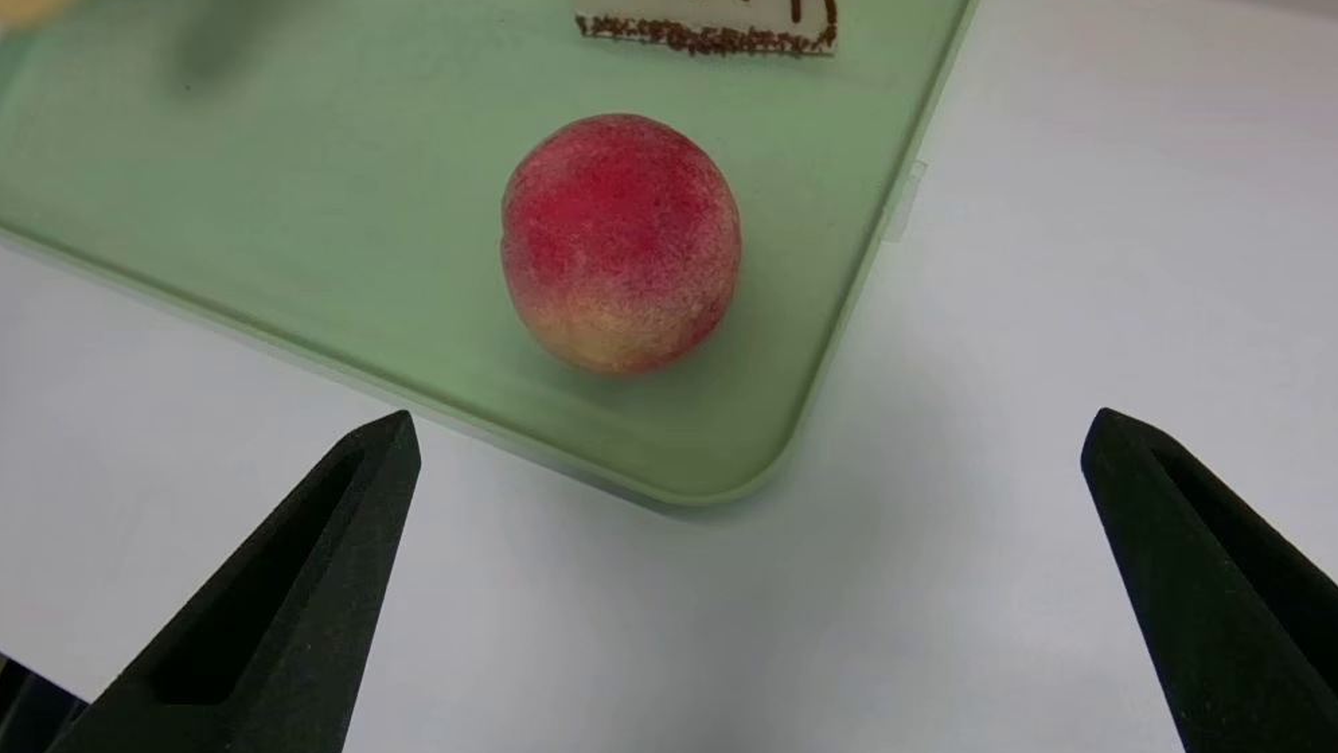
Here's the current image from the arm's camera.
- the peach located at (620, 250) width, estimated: 68 millimeters
